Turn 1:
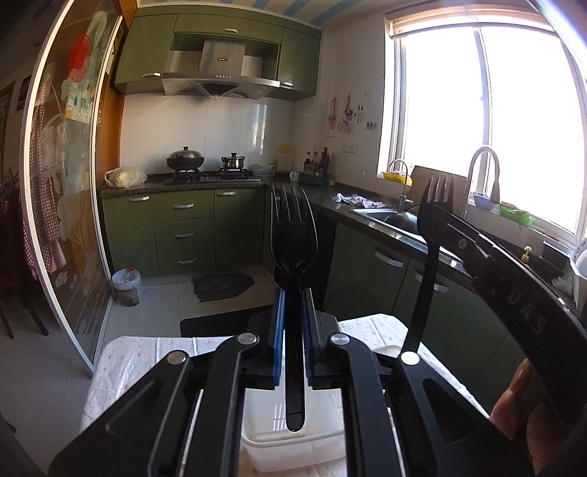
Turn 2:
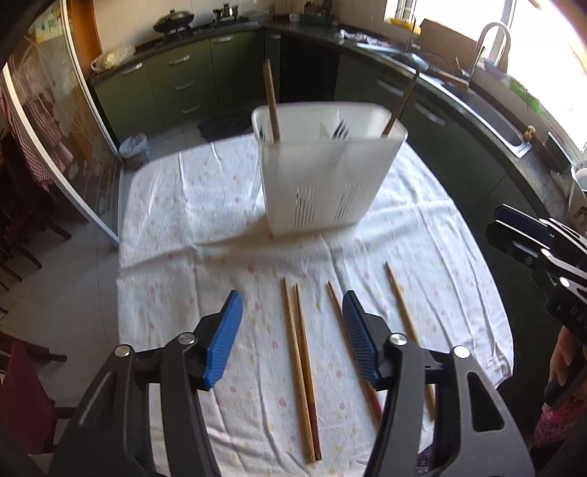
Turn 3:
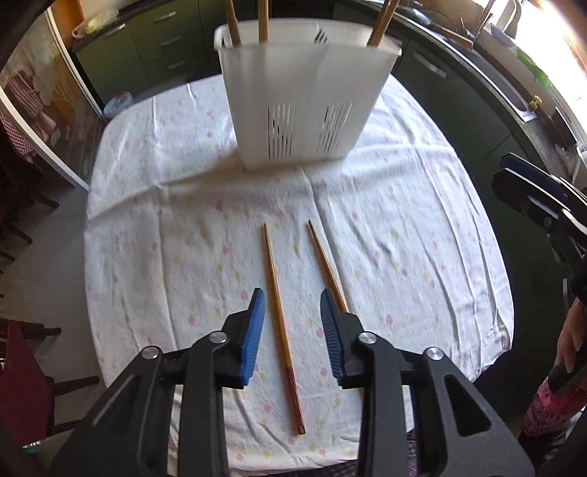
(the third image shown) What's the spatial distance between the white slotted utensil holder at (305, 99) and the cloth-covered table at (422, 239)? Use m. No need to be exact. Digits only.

0.2

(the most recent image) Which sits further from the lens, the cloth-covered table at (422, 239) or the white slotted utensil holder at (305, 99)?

cloth-covered table

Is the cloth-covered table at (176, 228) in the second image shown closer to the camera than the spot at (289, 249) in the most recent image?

no

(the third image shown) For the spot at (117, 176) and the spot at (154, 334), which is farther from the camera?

spot at (117, 176)

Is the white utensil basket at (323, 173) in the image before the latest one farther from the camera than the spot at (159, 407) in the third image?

yes

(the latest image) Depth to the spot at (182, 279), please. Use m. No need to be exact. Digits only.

0.2

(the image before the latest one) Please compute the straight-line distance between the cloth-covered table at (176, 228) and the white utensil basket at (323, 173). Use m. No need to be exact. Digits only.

0.2

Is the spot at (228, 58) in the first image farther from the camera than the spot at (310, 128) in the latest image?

yes

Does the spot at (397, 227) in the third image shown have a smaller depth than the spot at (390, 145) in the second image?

no

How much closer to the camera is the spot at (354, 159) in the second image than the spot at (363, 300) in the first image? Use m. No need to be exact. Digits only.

0.7

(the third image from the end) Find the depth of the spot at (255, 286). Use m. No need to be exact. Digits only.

1.8

